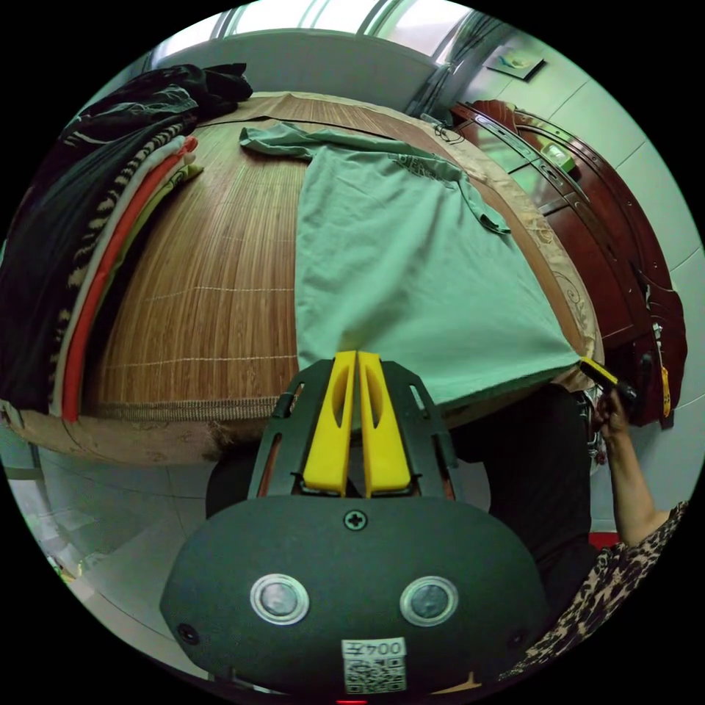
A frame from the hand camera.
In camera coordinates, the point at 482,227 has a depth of 0.41 metres.
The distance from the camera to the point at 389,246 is 0.26 metres.
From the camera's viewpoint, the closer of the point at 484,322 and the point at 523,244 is the point at 484,322.
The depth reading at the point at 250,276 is 0.19 metres.
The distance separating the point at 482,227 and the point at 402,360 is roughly 0.48 metres.
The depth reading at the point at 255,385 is 0.16 metres.
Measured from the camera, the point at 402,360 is 0.21 metres away.
